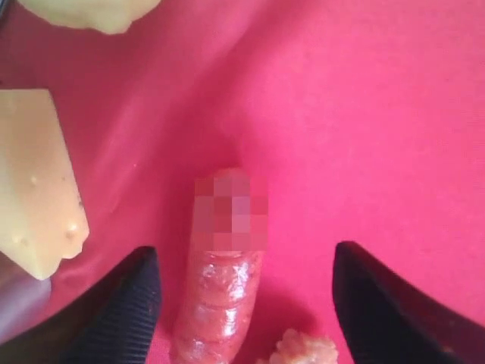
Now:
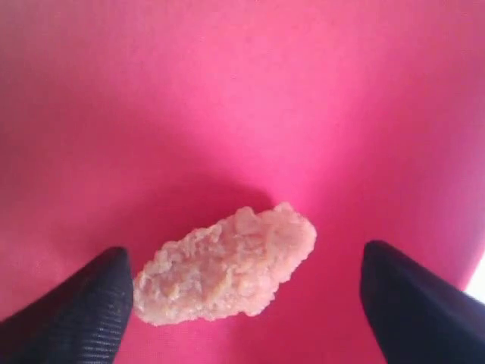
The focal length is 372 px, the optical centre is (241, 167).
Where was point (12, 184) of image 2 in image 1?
[170, 282]
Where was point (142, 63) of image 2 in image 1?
[319, 236]
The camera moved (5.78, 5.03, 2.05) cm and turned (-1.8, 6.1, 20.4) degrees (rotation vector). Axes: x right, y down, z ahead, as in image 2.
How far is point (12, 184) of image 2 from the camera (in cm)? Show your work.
Match in image 1: (170, 282)
Lens distortion: small
With the camera's turn undone = (170, 282) rotated by (1.8, -6.1, -20.4) degrees = (173, 296)
Parallax in x = 173 - 12 = 161 px
Pixels from centre = 173 - 241 = -68 px
Depth = (focal length * move right - pixels from centre * move ahead) / parallax = (372 * 5.78 - (-68) * 2.05) / 161 = (2150.16 - (-139.4)) / 161 = 2289.56 / 161 = 14.2 cm
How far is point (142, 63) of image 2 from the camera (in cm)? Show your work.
Match in image 1: (319, 236)
Lens distortion: small
With the camera's turn undone = (319, 236) rotated by (1.8, -6.1, -20.4) degrees = (296, 199)
Parallax in x = 296 - 142 = 154 px
Pixels from centre = 296 - 241 = 55 px
Depth = (focal length * move right - pixels from centre * move ahead) / parallax = (372 * 5.78 - 55 * 2.05) / 154 = (2150.16 - 112.75) / 154 = 2037.41 / 154 = 13.2 cm
